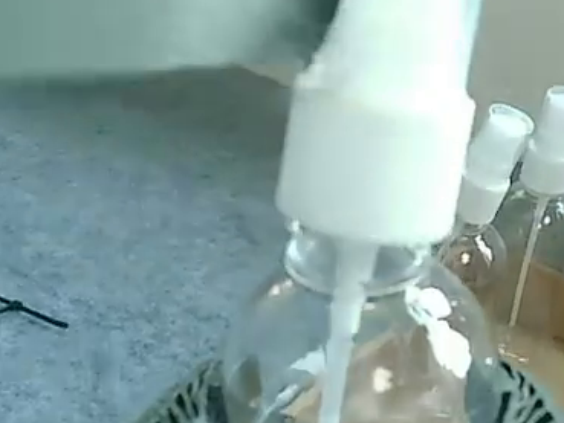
distance camera the surface at (168, 139) -> 0.525 metres
What's the difference between how far the surface at (482, 220) is and how far the surface at (219, 381) is from the camera? -> 0.139 metres
The surface at (248, 238) further away than the surface at (38, 173)? -> no
Of the surface at (511, 89) and the surface at (514, 414), which lies nearer to the camera? -> the surface at (514, 414)
